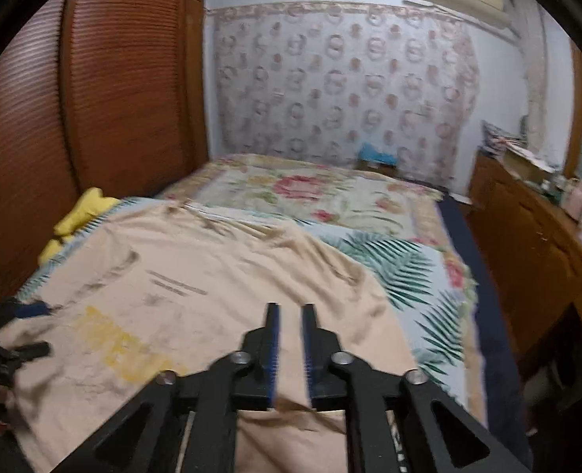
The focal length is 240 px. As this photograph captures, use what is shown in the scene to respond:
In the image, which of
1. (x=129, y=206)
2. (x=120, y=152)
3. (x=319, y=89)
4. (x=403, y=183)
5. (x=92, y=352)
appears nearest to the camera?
(x=92, y=352)

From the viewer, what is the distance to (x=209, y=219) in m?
0.457

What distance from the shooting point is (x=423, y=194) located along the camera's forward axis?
123.3 centimetres

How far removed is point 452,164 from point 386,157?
1.969 feet

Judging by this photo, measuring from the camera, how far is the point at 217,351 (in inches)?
9.57

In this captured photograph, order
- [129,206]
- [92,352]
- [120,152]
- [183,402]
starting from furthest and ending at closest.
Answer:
[120,152], [129,206], [92,352], [183,402]

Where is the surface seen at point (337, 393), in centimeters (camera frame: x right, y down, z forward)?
(1.5, 4.9, 6.4)

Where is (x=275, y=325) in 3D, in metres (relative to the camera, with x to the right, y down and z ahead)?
(-0.007, 0.038, 0.100)

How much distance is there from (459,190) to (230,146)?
2166mm

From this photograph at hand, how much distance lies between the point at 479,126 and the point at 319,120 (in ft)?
4.547

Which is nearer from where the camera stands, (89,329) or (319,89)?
(89,329)

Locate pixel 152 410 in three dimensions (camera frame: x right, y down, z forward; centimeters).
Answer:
(-4.0, 4.9, 4.8)

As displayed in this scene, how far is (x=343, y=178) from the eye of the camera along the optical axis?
1.353 meters

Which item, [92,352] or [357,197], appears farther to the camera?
[357,197]

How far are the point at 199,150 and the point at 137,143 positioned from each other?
1.533ft

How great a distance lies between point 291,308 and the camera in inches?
11.63

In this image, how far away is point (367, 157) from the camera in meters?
1.821

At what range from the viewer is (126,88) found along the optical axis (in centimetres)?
69.4

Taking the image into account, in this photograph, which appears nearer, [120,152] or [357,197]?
[120,152]

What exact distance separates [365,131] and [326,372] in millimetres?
2023

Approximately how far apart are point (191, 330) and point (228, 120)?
7.219 feet

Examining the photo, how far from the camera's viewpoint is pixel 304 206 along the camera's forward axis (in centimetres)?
106.6

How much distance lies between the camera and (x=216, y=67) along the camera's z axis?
1.767 m
